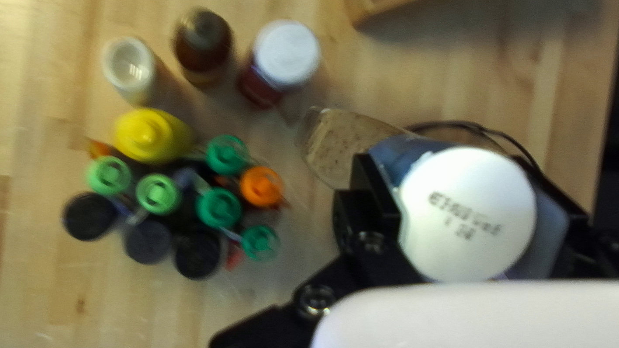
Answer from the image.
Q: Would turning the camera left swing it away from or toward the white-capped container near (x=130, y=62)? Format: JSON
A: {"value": "toward"}
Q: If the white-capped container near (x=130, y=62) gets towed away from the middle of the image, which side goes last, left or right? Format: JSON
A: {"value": "right"}
